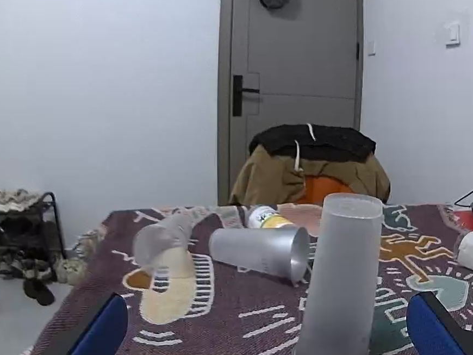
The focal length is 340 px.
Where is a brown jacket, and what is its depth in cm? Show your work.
Location: (269, 179)
Endpoints: (238, 175), (384, 172)
Apparent size = sqrt((384 - 238)^2 + (175 - 172)^2) = 146 px
True size ≈ 57.9 cm
Distance from the camera = focal length * true size / apparent size = 340 * 57.9 / 146 = 134.8 cm
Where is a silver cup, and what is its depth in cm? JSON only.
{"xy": [330, 354], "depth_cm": 29.7}
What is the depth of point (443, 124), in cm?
128.0
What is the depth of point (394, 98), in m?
1.64
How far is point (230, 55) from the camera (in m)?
1.77
